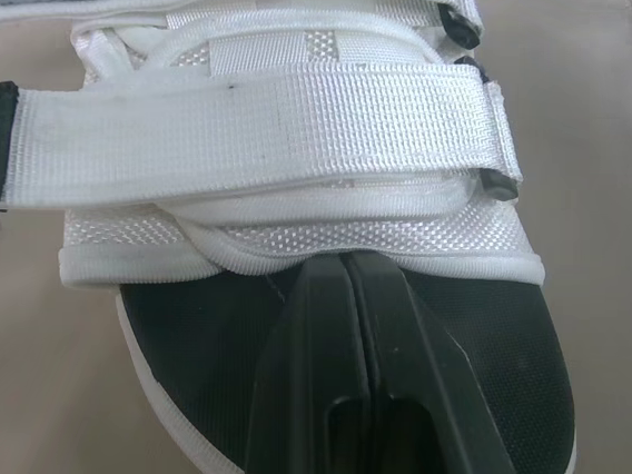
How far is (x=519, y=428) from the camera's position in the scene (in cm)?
8.7

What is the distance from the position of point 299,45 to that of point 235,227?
0.140 ft

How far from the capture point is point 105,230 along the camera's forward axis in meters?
0.091

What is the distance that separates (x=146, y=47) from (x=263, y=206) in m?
0.052

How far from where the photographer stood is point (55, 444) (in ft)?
0.289

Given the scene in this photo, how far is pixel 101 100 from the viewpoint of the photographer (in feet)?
0.296

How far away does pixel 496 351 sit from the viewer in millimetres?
94

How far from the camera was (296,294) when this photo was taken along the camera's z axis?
0.076 metres

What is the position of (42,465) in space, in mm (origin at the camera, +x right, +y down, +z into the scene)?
(-55, 46, 85)

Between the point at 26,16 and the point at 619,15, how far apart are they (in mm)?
286

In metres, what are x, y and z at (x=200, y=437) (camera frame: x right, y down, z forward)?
(-0.022, 0.038, 0.081)

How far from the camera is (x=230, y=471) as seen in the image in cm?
7.9

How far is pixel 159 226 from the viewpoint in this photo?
0.091 metres

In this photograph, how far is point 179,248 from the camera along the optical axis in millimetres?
92

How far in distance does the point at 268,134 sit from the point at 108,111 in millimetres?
34

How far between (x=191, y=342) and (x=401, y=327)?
46 millimetres

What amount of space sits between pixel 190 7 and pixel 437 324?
8.9 centimetres

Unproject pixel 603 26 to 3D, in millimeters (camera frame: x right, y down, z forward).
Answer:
(152, -112, 234)
